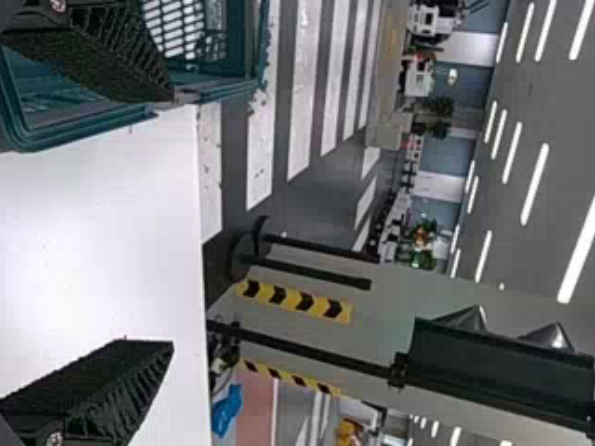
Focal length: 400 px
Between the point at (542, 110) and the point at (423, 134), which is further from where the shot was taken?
point at (423, 134)
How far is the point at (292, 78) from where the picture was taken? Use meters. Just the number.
2.98
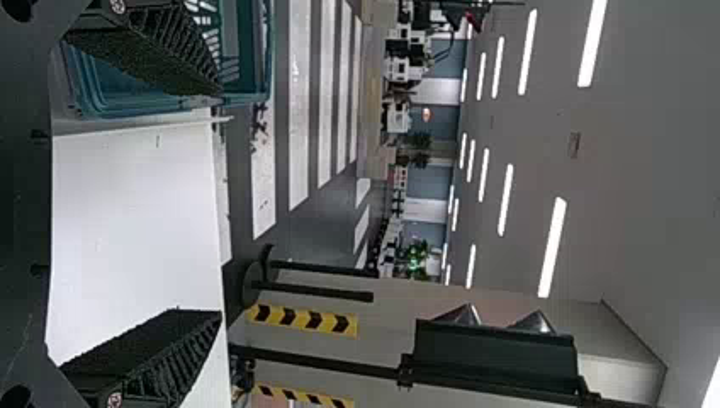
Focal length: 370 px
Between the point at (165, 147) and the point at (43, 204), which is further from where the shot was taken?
point at (165, 147)
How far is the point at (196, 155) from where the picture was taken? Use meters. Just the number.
0.60
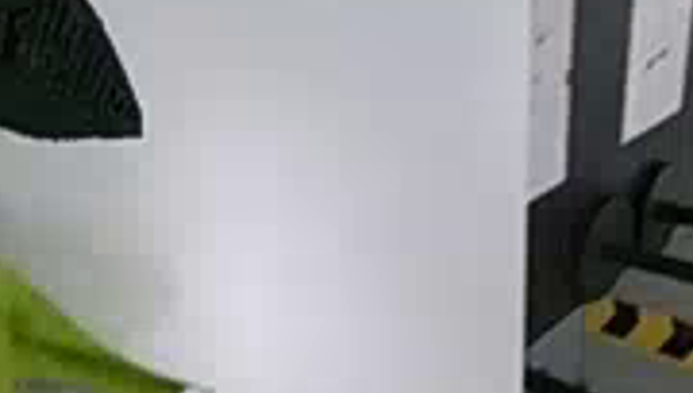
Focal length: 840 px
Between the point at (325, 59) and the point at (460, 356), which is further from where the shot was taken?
point at (460, 356)
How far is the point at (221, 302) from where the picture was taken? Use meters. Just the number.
0.38
